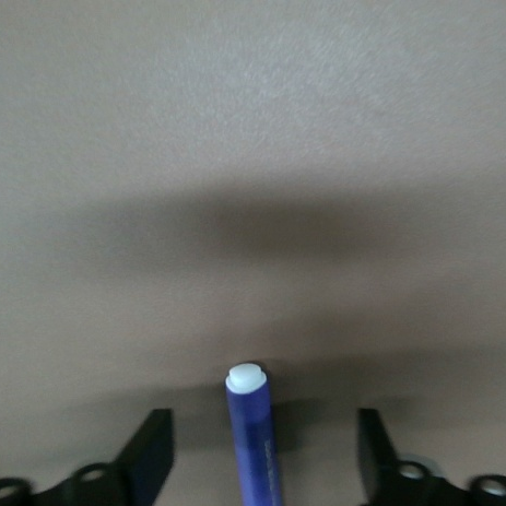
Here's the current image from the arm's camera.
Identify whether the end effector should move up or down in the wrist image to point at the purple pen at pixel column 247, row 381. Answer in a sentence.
It's up.
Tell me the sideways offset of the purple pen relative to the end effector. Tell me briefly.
Best guess: 0.5cm left.
